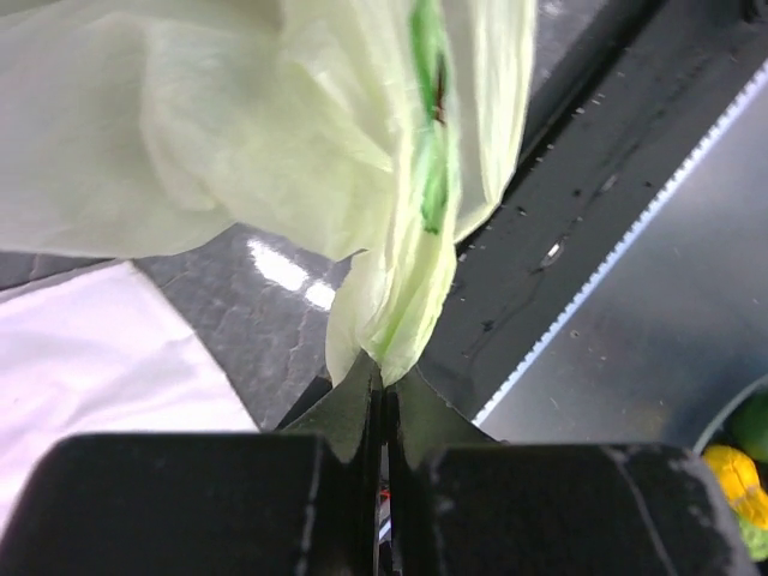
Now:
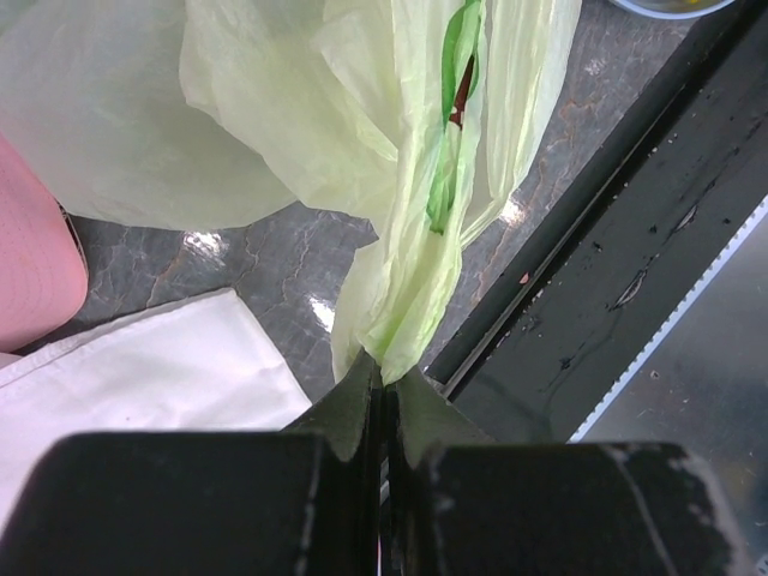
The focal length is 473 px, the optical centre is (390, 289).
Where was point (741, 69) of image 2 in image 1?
[668, 27]
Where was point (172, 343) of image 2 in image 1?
[63, 318]
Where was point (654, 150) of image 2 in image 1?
[579, 111]
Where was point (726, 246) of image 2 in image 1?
[646, 209]
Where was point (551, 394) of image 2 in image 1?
[473, 355]
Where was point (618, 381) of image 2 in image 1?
[540, 341]
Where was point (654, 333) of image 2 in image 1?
[575, 294]
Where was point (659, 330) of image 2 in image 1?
[580, 291]
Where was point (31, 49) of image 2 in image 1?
out of view
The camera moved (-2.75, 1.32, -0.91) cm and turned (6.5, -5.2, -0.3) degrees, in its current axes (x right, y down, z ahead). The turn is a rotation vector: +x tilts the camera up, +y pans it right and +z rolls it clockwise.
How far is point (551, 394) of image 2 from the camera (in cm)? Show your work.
In image 1: (473, 355)
Lens distortion: small
Without the rotation = (473, 355) rotated by (-6.5, 5.2, 0.3) degrees = (520, 413)
Shift in x = 520 - 551 = -31 px
Pixels from centre = 520 - 390 = 130 px
Depth = (focal length * move right - pixels from centre * move ahead) / shift = (473 * (-2.75) - 130 * (-0.91)) / (-31) = (-1300.75 - (-118.3)) / (-31) = -1182.45 / (-31) = 38.1 cm
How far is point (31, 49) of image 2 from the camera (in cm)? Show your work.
In image 1: out of view, so can't triangulate
Depth by eye ≈ 21.2 cm
